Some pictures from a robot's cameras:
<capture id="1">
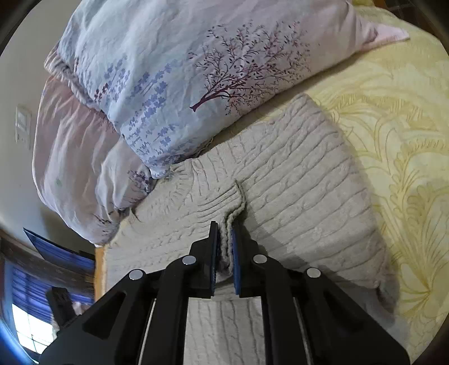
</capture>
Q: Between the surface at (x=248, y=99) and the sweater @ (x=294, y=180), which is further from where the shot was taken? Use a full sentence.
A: Comparing the sweater @ (x=294, y=180) with the surface at (x=248, y=99), the object at greater depth is the surface at (x=248, y=99).
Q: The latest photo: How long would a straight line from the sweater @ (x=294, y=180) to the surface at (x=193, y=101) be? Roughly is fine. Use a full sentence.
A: Taking depth into account, the sweater @ (x=294, y=180) and the surface at (x=193, y=101) are 13 cm apart.
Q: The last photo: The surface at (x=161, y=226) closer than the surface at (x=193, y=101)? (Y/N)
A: N.
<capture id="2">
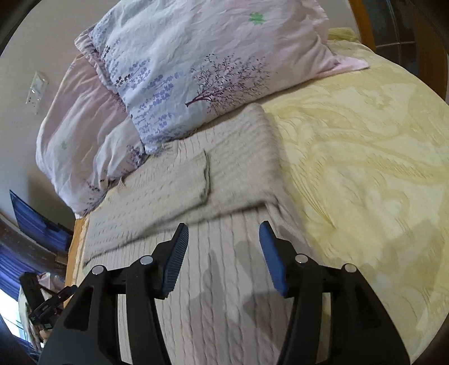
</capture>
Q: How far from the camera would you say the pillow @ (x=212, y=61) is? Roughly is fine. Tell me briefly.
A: The depth of the pillow @ (x=212, y=61) is 20 cm.
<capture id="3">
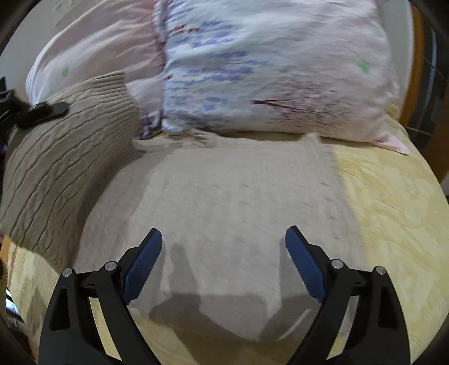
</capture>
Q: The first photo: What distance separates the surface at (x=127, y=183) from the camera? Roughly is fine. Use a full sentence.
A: The surface at (x=127, y=183) lies at roughly 29 cm from the camera.
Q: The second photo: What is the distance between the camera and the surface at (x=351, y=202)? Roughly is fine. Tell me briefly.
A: The surface at (x=351, y=202) is at a depth of 11 cm.
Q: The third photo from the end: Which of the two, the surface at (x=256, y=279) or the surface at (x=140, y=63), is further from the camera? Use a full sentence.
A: Given the surface at (x=256, y=279) and the surface at (x=140, y=63), the farther one from the lens is the surface at (x=140, y=63).
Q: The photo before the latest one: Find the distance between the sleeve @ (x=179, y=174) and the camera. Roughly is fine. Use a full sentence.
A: Along the camera's viewing axis, the sleeve @ (x=179, y=174) is 25 cm out.
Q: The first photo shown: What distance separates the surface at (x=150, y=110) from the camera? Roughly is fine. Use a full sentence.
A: From where the picture was taken, the surface at (x=150, y=110) is about 18 cm away.
